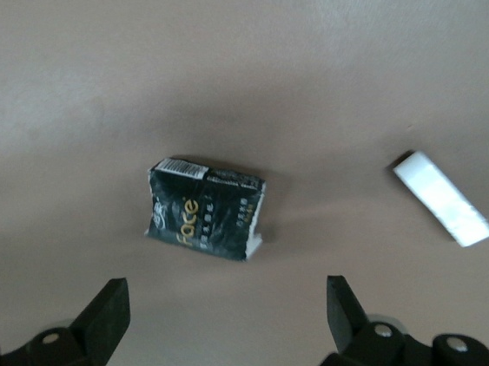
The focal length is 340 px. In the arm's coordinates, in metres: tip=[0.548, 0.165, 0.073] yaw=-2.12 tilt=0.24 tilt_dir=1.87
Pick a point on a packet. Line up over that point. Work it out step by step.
Packet: pixel (206, 209)
Spot straight below the gripper: (244, 234)
Error right in the image: about -0.025 m
Error up in the image: about 0.015 m
Image right, in the arm's axes = (cos(yaw), sin(yaw)) = (cos(-2.12), sin(-2.12)) = (-0.522, -0.853)
Image up, in the arm's axes = (-sin(yaw), cos(yaw)) = (0.853, -0.522)
Move = error right * image right + error up * image up = -0.025 * (-0.522, -0.853) + 0.015 * (0.853, -0.522) = (0.026, 0.013) m
Target = tip + move = (0.548, 0.165) + (0.026, 0.013) = (0.574, 0.178) m
Distance to move = sqrt(0.026^2 + 0.013^2) = 0.029 m
Already lined up (within 0.02 m)? 0.029 >= 0.02, so no
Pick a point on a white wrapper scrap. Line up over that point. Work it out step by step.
White wrapper scrap: pixel (444, 198)
Spot straight below the gripper: (244, 234)
Error right in the image: about 0.118 m
Error up in the image: about 0.024 m
Image right, in the arm's axes = (cos(yaw), sin(yaw)) = (cos(-2.12), sin(-2.12)) = (-0.522, -0.853)
Image up, in the arm's axes = (-sin(yaw), cos(yaw)) = (0.853, -0.522)
Move = error right * image right + error up * image up = 0.118 * (-0.522, -0.853) + 0.024 * (0.853, -0.522) = (-0.041, -0.113) m
Target = tip + move = (0.548, 0.165) + (-0.041, -0.113) = (0.507, 0.052) m
Distance to move = sqrt((-0.041)^2 + (-0.113)^2) = 0.120 m
Already lined up (within 0.02 m)? 0.120 >= 0.02, so no
